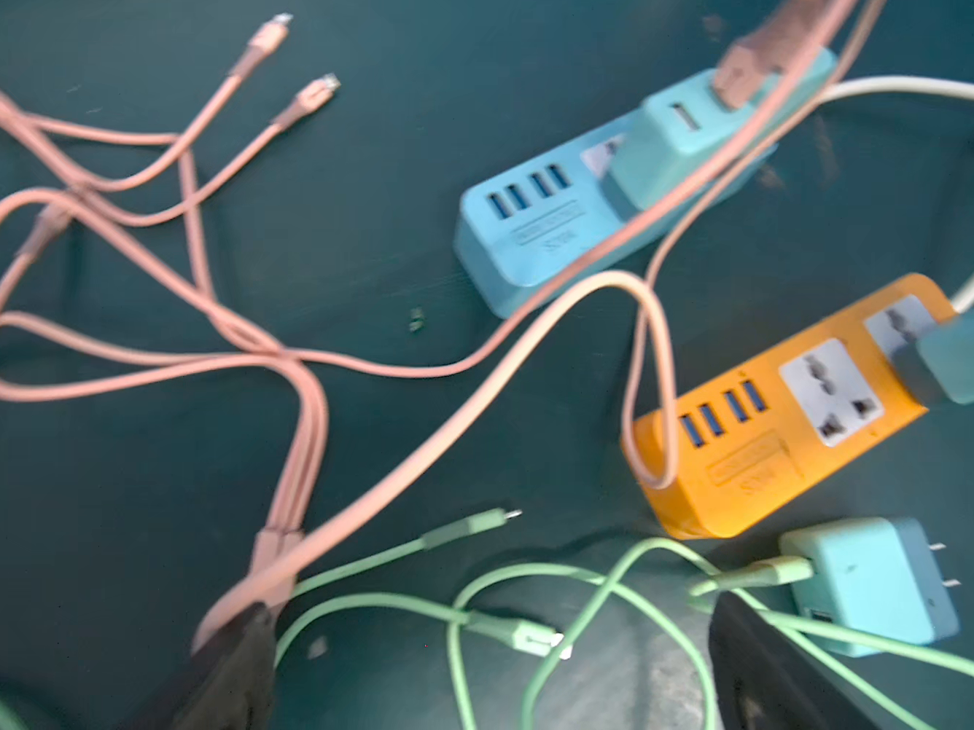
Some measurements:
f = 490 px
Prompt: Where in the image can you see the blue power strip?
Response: (593, 210)

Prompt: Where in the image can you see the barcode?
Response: Not in frame

